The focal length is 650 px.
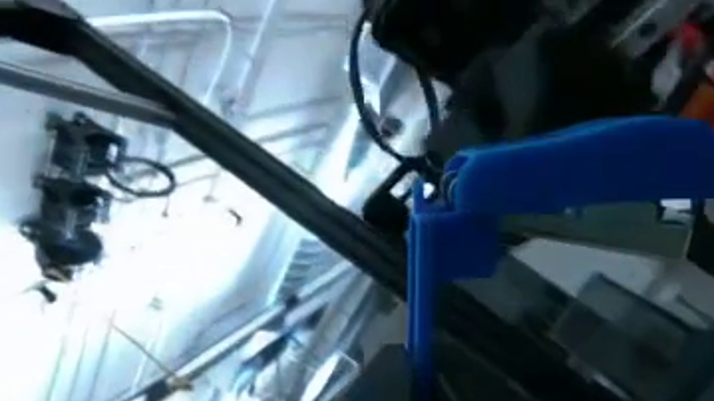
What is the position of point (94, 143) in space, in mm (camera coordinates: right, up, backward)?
(-1102, 234, -2706)

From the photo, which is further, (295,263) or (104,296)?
(295,263)

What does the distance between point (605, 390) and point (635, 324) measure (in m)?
2.954

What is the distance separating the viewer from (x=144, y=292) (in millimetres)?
3744

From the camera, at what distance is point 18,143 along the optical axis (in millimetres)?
2624

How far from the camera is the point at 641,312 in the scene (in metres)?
3.263

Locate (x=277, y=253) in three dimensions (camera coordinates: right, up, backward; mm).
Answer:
(-575, -386, -4619)

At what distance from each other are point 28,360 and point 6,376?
0.127 m

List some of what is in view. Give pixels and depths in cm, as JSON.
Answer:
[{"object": "blue stapler remover", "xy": [557, 195], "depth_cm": 9.3}]

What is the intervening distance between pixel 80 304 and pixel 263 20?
5.901 feet

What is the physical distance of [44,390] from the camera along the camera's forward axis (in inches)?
134.80

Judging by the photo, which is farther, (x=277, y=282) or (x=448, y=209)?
(x=277, y=282)

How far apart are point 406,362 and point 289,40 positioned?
393.2cm

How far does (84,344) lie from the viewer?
3.532 metres

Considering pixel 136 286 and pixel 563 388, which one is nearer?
pixel 563 388

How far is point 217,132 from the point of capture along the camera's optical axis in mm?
703

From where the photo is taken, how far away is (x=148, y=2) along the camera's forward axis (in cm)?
282.3

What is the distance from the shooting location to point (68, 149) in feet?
8.873
